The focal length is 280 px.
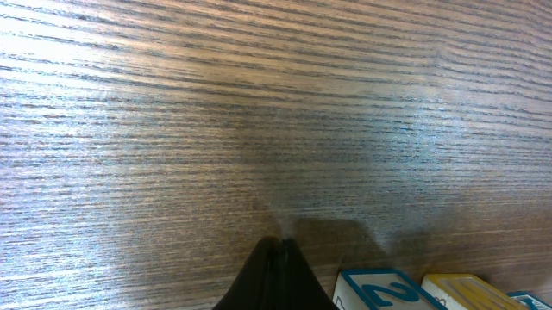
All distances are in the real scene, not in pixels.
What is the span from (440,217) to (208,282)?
0.313ft

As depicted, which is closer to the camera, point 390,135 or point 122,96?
point 122,96

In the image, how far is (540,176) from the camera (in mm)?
128

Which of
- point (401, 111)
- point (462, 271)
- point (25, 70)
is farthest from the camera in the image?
point (462, 271)

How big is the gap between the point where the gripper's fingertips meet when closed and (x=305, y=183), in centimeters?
2.6

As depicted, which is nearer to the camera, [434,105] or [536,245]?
[434,105]

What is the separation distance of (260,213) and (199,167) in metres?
0.03

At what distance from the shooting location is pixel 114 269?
0.08 metres

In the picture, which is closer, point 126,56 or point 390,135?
point 126,56

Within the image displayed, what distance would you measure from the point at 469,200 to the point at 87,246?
0.14 meters

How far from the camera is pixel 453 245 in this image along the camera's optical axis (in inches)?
4.79

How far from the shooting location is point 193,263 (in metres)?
0.09

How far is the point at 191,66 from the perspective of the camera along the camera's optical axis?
79 millimetres

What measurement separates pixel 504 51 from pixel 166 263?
14.5 centimetres

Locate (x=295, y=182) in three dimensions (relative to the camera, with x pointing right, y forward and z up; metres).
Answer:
(0.006, 0.095, -0.009)

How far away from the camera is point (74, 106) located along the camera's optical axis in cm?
7.3

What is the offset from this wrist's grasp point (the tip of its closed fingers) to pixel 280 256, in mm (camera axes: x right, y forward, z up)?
(2, 2, -1)

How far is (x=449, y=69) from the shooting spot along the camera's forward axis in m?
0.10

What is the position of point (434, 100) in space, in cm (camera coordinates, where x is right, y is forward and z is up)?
(5.9, 10.4, 2.1)

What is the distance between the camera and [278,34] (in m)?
0.08

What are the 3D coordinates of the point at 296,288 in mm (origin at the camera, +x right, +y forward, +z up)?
(4, 61, -29)

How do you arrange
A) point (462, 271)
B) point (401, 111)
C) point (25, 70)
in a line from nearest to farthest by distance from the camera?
point (25, 70) → point (401, 111) → point (462, 271)

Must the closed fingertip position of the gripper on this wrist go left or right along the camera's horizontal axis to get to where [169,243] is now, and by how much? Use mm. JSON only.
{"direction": "left", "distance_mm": 32}

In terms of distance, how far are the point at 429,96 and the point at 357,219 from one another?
0.172 ft

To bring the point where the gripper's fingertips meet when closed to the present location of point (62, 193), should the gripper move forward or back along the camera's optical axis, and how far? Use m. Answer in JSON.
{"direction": "back", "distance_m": 0.019}

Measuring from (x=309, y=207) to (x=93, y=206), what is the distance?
0.218 feet

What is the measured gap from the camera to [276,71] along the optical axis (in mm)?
85
